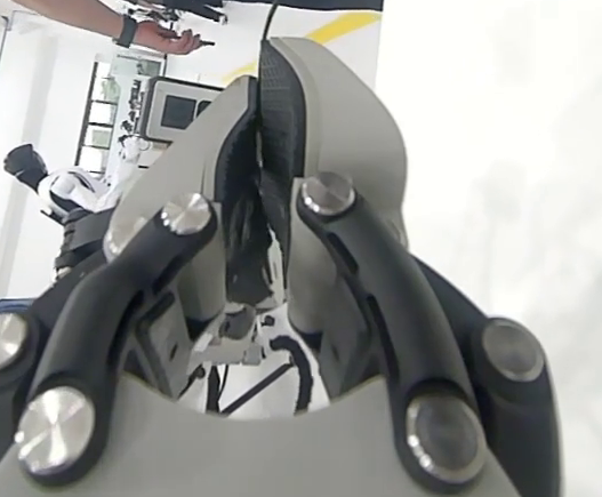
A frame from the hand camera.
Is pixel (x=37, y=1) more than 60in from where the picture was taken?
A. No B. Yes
A. No
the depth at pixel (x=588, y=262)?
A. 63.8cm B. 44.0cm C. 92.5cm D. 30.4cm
D. 30.4cm
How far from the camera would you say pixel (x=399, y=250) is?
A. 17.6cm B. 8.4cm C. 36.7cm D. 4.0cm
B. 8.4cm
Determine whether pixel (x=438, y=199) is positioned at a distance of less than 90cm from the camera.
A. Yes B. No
A. Yes
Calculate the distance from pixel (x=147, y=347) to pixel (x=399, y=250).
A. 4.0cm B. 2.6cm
A. 4.0cm
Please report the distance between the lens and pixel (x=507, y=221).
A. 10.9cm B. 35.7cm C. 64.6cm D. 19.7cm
B. 35.7cm
